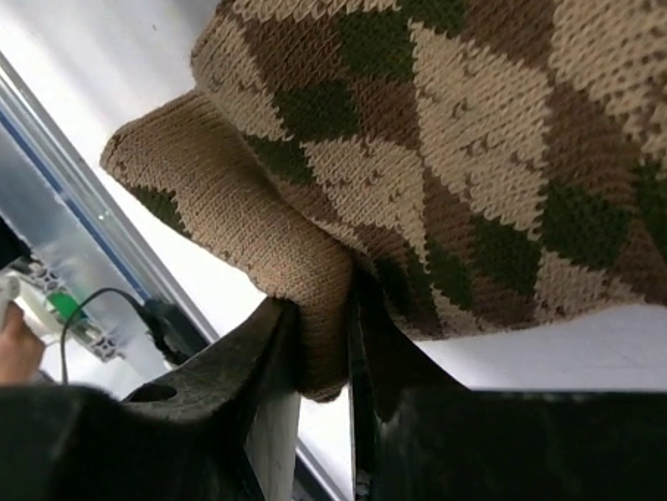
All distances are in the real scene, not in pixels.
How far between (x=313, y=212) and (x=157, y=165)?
0.033 m

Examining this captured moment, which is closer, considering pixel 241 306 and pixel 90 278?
pixel 241 306

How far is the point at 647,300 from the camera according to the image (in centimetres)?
8.2

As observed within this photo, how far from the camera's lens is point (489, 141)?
81mm

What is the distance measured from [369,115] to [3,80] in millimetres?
265

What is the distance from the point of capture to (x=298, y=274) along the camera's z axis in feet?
0.396

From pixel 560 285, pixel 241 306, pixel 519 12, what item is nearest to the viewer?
pixel 519 12

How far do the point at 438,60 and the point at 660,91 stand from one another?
2.9 centimetres

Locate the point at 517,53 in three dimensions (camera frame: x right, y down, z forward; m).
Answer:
(0.023, -0.025, 0.070)

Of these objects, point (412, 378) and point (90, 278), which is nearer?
point (412, 378)

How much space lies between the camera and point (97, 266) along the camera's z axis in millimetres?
453

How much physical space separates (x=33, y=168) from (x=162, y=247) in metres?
0.128

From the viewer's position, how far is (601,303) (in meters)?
0.086

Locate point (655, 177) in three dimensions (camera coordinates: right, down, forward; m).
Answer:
(0.038, -0.009, 0.067)

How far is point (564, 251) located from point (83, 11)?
15.8 cm

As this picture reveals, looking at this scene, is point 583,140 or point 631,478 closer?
point 631,478

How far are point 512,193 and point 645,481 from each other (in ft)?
0.188

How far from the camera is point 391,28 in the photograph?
0.081 m

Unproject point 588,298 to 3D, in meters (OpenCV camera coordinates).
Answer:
(0.039, 0.007, 0.087)

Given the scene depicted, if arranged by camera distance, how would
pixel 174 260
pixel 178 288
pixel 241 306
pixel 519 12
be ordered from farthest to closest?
pixel 178 288
pixel 174 260
pixel 241 306
pixel 519 12

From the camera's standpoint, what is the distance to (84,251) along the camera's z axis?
45.1cm

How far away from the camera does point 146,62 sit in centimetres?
16.4

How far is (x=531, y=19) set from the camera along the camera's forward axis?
2.60 inches
